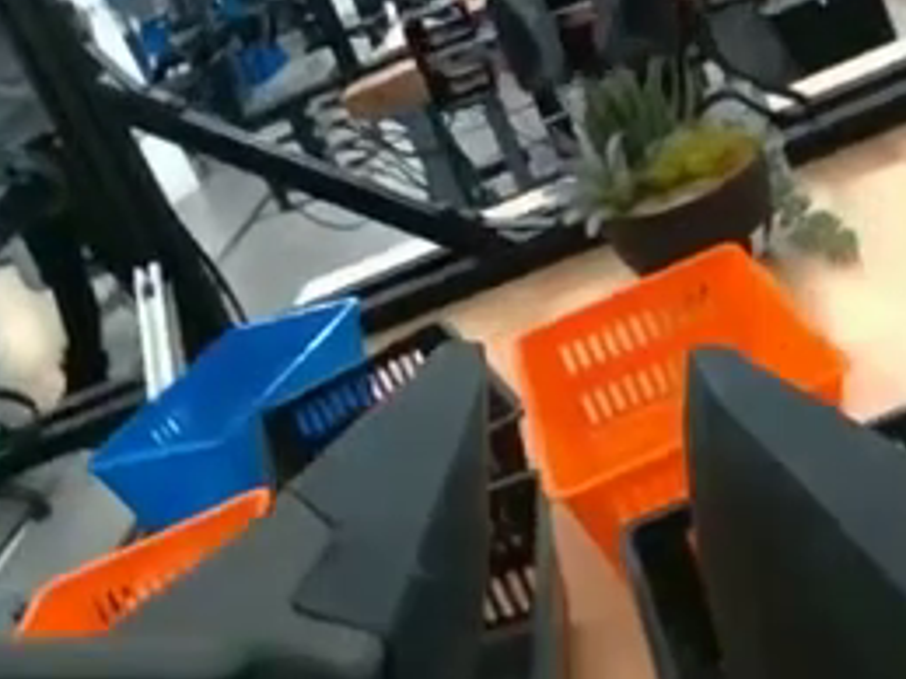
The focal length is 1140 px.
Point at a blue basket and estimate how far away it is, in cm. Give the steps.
Pixel: (176, 460)
Opposite edges: (134, 510), (355, 306)
Span in the image = √((355 - 134)² + (510 - 306)²) = 301 px
Physical span ≈ 17.0 cm
Distance from the camera = focal length · physical span / span in the image = 1140 · 17.0 / 301 = 64.4 cm
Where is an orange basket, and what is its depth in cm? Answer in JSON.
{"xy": [68, 600], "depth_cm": 48.2}
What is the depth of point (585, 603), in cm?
42.4
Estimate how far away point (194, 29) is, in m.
2.53
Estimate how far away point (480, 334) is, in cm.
70.3
